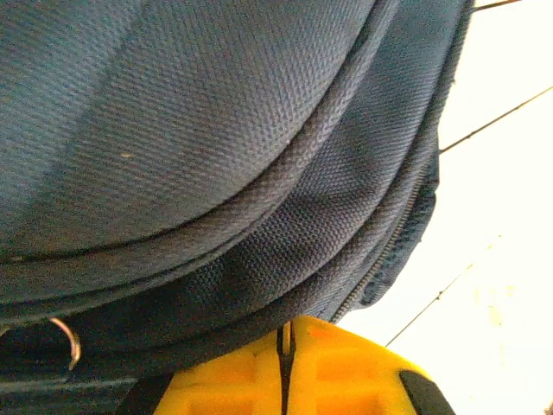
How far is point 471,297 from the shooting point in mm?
285

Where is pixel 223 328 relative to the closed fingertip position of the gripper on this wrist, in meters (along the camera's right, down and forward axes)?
(-0.012, -0.010, -0.023)

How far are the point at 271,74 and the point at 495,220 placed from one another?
320mm

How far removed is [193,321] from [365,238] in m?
0.04

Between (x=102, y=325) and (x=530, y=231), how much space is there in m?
0.41

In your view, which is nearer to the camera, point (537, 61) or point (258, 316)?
point (258, 316)

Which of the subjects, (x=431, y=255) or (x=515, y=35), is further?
(x=515, y=35)

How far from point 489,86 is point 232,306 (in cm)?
34.5

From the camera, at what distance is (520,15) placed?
347mm

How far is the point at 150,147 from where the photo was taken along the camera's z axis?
0.06 metres

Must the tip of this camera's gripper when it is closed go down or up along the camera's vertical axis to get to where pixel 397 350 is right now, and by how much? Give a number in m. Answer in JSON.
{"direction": "down", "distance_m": 0.065}

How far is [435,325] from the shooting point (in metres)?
0.26

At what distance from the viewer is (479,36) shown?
0.30 meters

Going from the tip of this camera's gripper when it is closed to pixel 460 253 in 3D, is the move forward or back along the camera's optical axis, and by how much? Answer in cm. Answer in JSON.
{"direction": "forward", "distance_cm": 18.8}

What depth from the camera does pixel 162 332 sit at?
69mm

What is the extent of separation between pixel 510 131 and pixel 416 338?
22.8 centimetres

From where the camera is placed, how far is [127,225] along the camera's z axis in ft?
0.20

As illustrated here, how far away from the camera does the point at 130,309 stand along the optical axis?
70mm

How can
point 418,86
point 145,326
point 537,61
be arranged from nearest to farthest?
point 145,326 → point 418,86 → point 537,61

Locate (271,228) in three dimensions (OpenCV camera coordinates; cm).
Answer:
(-0.1, 0.4, 7.7)

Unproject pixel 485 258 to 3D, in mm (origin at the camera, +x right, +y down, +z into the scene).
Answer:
(186, 43, 300)

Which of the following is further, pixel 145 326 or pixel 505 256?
pixel 505 256

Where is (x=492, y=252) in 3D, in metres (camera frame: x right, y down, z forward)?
(0.198, 0.038, 0.307)

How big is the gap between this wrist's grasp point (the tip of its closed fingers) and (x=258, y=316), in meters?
0.03

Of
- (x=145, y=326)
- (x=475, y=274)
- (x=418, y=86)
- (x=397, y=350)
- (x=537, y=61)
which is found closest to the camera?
(x=145, y=326)

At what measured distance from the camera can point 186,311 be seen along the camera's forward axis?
7.0 cm

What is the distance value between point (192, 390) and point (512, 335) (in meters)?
0.37
